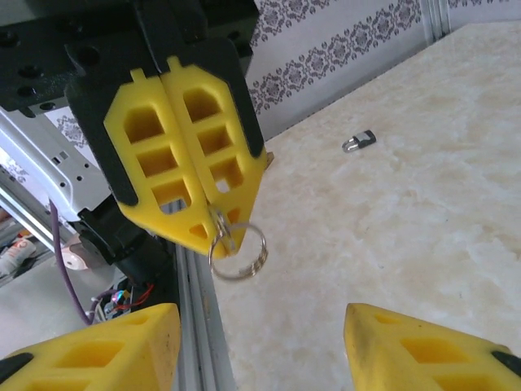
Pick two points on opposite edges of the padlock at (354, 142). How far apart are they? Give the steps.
Real size ≈ 5.1 cm
Edges: (343, 148), (374, 134)
Apparent size = √((374 - 343)² + (148 - 134)²) = 34 px
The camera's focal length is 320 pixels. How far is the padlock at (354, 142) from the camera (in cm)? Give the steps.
Distance from the camera = focal length · real size / apparent size = 320 · 5.1 / 34 = 48.0 cm
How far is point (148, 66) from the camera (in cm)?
9.5
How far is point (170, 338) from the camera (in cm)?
8.5
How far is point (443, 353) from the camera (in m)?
0.070
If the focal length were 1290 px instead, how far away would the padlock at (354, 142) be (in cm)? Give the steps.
Distance from the camera = focal length · real size / apparent size = 1290 · 5.1 / 34 = 193.5 cm
